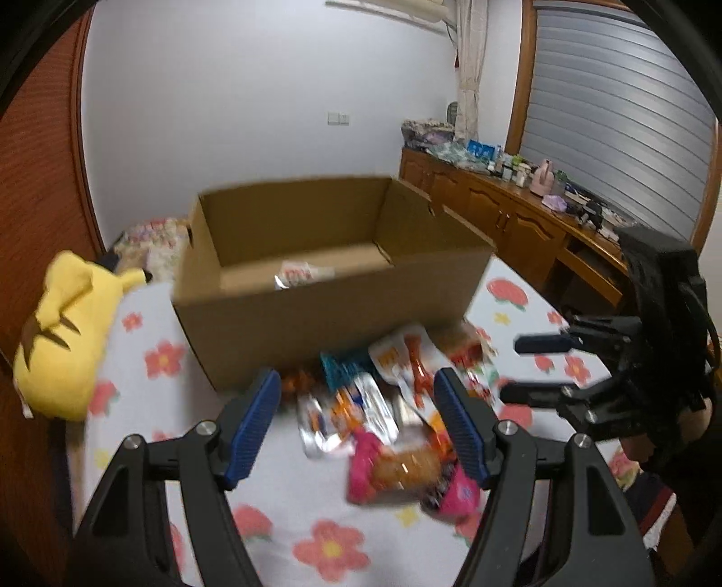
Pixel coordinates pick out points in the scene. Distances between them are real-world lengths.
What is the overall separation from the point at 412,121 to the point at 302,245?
6.838 ft

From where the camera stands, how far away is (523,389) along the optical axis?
0.150 m

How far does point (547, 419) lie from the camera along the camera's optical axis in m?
0.248

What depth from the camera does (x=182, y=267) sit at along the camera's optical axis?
0.192 m

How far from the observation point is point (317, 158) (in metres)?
1.935

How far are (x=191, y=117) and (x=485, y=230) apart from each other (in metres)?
2.096

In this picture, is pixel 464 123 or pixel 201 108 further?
pixel 464 123

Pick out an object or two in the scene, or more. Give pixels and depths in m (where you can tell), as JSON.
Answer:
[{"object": "yellow plush toy", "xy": [62, 334]}, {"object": "pink packet", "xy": [392, 470], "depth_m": 0.180}, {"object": "open brown box", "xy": [325, 289], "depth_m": 0.206}]

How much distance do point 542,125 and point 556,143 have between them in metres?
0.175

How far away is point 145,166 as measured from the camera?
1.367 m

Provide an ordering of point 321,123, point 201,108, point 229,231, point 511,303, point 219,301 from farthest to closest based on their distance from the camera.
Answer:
point 321,123 → point 201,108 → point 511,303 → point 229,231 → point 219,301

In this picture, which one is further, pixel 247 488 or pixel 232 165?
pixel 232 165

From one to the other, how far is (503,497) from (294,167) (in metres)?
2.211

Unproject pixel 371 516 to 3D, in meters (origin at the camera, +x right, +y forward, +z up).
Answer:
(0.010, 0.173, -0.174)

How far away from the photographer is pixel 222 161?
1643mm

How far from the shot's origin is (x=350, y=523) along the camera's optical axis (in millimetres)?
167

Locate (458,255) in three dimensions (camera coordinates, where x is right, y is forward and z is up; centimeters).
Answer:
(9.5, 25.0, 4.2)

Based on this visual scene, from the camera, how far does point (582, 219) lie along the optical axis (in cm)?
100.0
